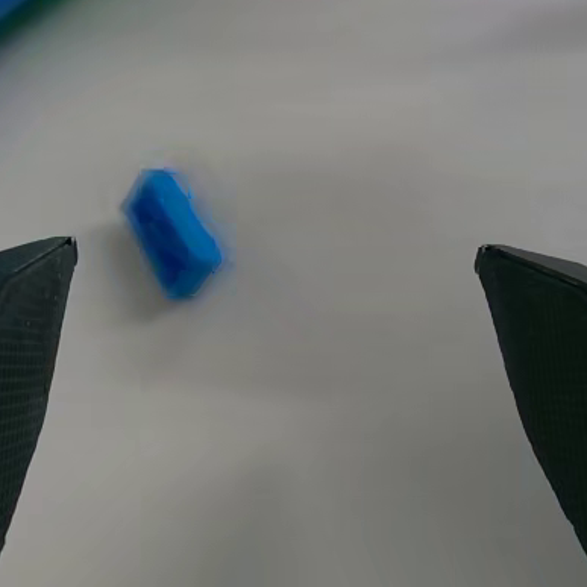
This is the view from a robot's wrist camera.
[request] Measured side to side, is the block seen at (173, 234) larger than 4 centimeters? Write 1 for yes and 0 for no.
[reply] 0
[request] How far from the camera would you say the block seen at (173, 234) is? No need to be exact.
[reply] 15 centimeters from the camera.
